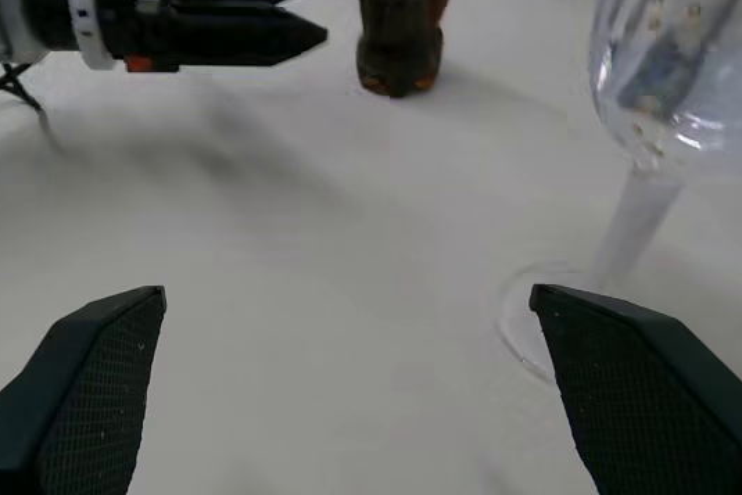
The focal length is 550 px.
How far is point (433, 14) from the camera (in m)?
0.359
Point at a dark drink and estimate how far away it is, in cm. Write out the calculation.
Location: (401, 43)
Edges: (364, 34), (443, 37)
Span in the image = √((443 - 364)² + (37 - 34)²) = 79 px
Physical span ≈ 5.6 cm
Depth = focal length × physical span / span in the image = 550 × 5.6 / 79 = 39.0 cm
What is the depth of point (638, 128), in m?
0.146
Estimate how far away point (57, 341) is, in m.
0.071
